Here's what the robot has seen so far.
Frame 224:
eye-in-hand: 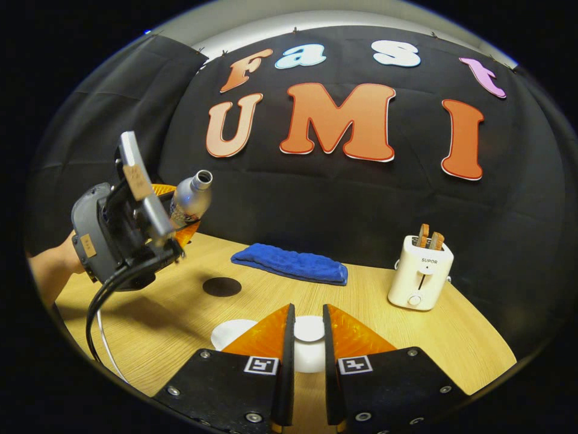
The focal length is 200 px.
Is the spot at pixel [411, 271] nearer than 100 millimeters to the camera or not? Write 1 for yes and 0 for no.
0
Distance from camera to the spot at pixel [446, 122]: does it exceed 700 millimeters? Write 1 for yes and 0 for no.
0
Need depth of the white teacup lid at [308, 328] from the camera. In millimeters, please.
109 millimeters
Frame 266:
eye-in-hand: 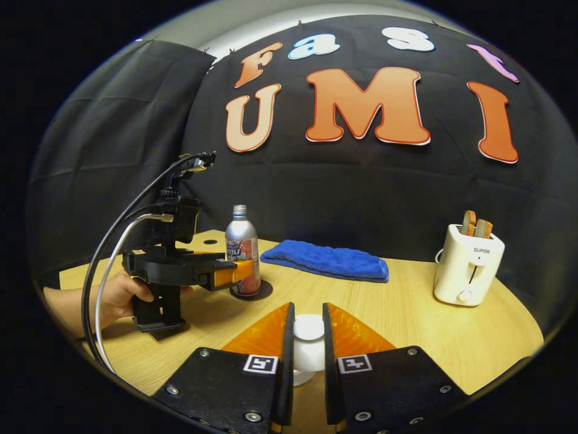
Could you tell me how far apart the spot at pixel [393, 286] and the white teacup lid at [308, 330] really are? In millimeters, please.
365 millimeters
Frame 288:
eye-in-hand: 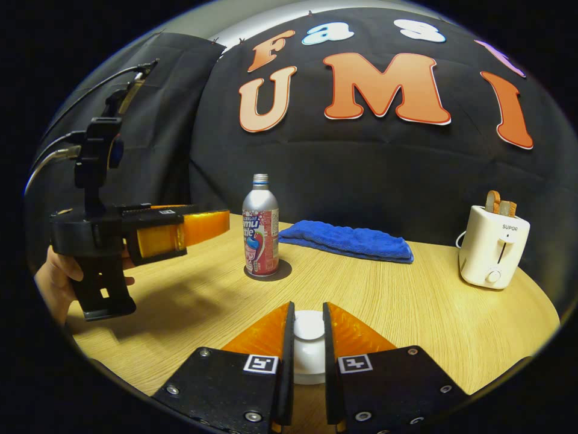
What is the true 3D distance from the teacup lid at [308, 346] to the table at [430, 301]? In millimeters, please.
258 millimeters
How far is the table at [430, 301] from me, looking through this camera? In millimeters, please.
219 millimeters
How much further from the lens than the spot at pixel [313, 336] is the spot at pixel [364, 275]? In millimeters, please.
240 millimeters
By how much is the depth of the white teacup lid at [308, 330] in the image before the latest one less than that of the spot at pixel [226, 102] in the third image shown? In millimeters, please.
642 millimeters
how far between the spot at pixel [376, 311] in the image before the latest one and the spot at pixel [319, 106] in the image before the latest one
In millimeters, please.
652 millimeters
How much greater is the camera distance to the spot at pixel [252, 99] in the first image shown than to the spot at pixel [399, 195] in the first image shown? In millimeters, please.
172 millimeters
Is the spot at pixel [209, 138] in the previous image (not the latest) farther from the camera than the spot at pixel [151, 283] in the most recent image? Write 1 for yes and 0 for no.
1
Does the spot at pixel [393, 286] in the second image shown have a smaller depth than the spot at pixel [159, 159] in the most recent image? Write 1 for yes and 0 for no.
1
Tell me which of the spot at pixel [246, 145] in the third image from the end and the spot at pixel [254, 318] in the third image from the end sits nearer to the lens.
The spot at pixel [254, 318] in the third image from the end
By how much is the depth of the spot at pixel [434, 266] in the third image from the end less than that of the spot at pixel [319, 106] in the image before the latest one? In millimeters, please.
237 millimeters
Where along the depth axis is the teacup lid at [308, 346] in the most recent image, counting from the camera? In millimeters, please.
93 millimeters
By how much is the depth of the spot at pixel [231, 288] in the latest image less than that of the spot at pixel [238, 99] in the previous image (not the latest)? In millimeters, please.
404 millimeters
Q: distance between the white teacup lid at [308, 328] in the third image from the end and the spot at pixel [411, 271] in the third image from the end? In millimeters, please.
317 millimeters
